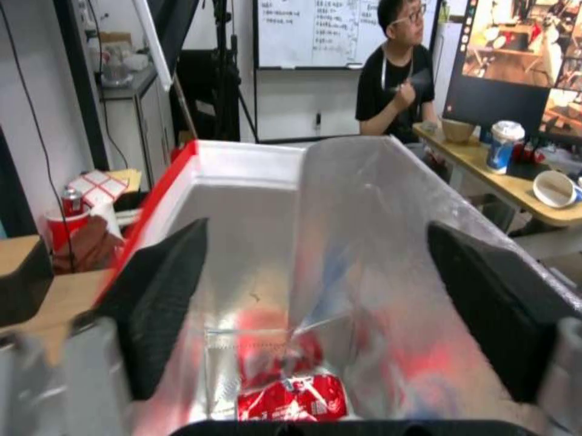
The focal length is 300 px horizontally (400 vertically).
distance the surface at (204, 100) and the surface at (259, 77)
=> around 0.47 meters
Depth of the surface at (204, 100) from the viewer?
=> around 2.31 meters
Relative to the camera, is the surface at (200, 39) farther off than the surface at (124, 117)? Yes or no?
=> yes
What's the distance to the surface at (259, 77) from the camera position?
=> around 2.43 meters
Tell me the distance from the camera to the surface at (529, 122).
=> around 1.00 meters
